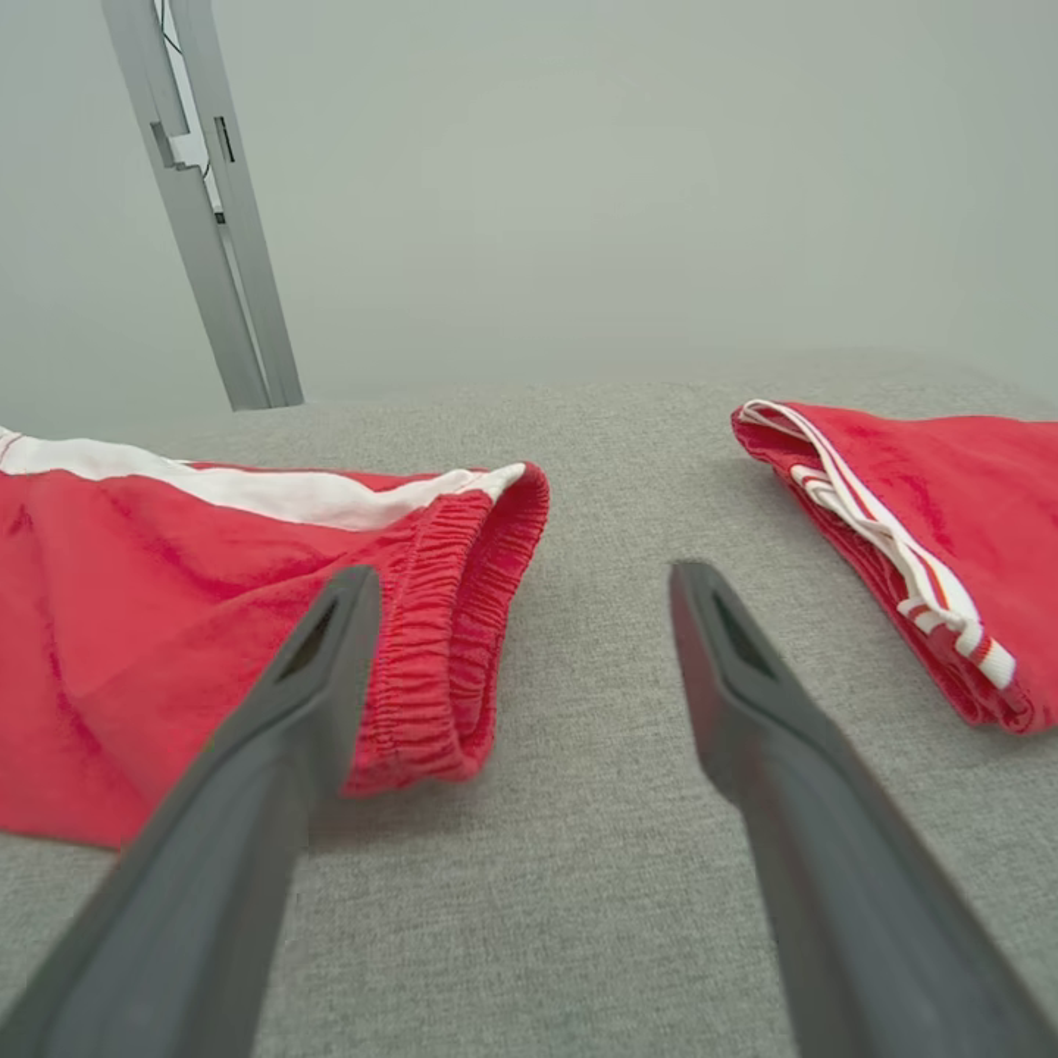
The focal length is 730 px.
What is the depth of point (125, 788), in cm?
19.7
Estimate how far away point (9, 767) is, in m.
0.203
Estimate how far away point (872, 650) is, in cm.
23.9
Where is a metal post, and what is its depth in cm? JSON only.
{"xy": [202, 204], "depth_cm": 63.9}
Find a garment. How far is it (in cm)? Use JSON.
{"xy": [116, 616], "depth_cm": 22.9}
